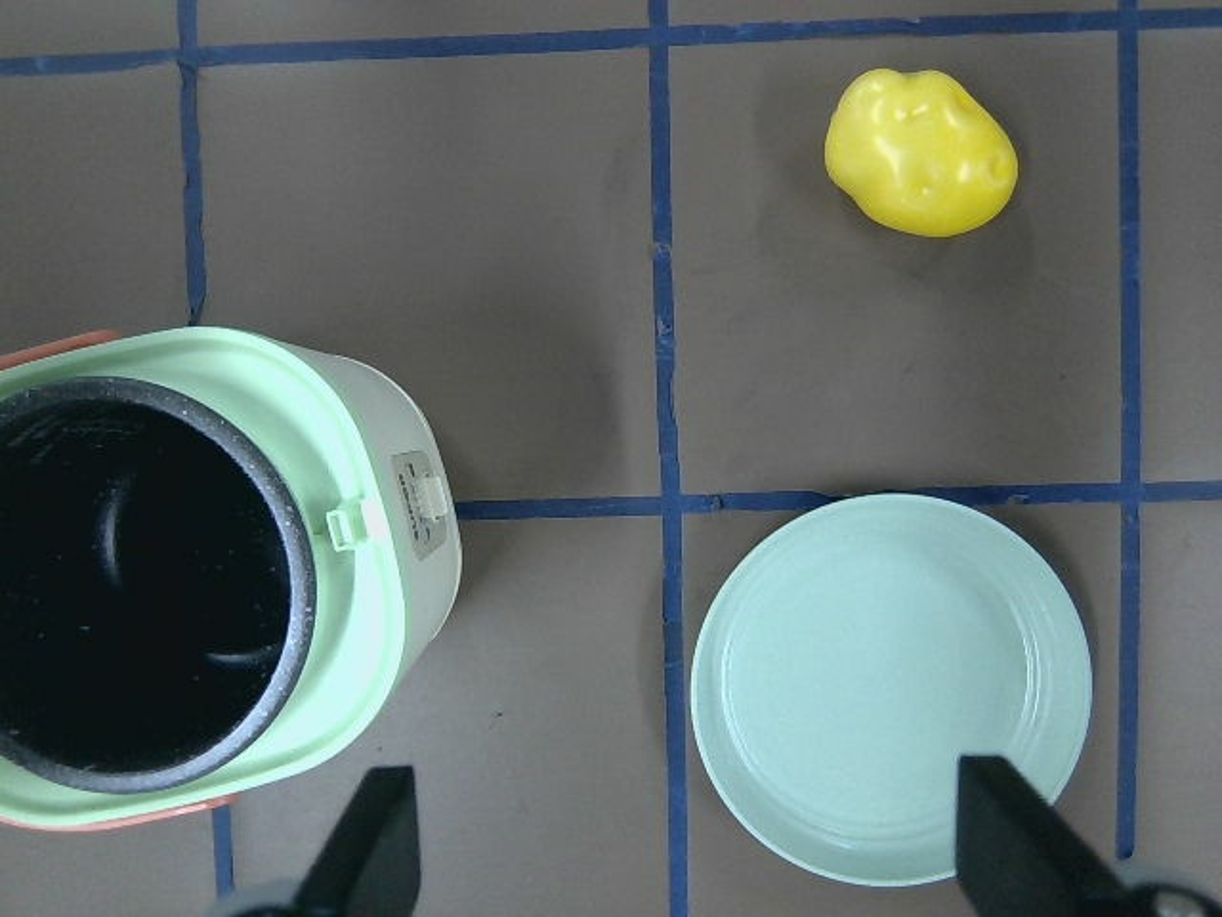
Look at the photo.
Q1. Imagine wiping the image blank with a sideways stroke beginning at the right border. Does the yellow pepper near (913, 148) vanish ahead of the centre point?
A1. yes

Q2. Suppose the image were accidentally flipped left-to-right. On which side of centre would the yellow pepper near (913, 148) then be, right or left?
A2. left

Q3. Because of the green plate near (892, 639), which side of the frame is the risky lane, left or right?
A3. right

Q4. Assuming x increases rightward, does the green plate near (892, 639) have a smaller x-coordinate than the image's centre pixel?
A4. no

